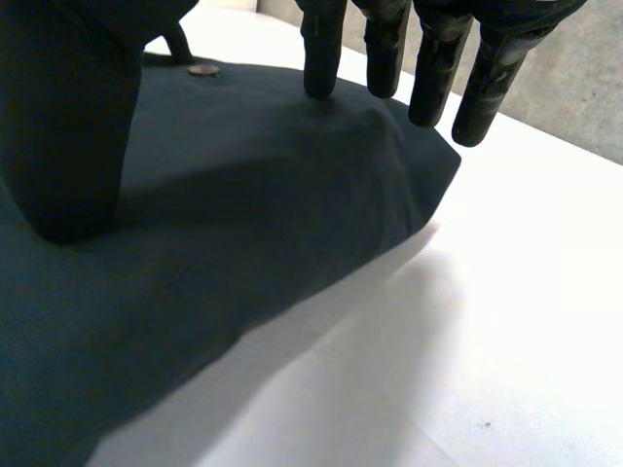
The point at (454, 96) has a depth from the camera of 61 cm.
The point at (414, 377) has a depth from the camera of 16 cm.
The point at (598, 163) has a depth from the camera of 48 cm.
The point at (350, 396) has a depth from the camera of 14 cm.
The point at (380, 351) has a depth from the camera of 16 cm.
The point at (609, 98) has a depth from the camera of 49 cm.
